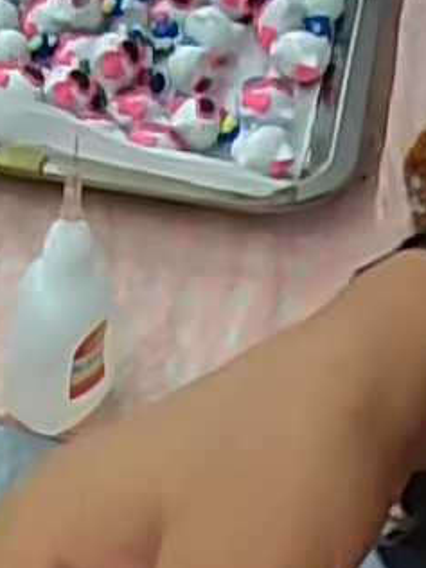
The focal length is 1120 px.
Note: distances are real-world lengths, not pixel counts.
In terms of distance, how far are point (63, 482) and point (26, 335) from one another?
0.449ft

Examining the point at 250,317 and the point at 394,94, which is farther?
the point at 394,94

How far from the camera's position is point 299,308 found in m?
0.45

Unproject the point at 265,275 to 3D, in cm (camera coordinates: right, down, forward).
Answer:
(2.1, -0.3, 45.0)

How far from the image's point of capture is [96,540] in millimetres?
237

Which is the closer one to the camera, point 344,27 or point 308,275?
point 308,275

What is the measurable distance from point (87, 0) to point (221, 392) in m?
0.31

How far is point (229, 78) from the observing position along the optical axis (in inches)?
20.76

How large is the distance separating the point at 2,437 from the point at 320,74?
0.24 metres

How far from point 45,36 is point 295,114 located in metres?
0.12

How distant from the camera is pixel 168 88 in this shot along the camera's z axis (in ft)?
1.67

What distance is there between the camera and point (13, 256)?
44.6cm

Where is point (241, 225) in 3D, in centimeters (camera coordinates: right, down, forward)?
(1.1, -2.3, 46.0)

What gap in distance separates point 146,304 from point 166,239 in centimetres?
3.6

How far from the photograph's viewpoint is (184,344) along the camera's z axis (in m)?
0.43

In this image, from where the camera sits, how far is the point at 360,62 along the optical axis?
551 millimetres

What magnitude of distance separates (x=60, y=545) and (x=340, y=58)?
35.9cm

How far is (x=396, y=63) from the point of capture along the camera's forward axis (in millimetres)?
557

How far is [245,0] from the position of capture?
539 millimetres

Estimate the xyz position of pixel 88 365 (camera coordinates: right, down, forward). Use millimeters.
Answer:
(-42, 28, 379)
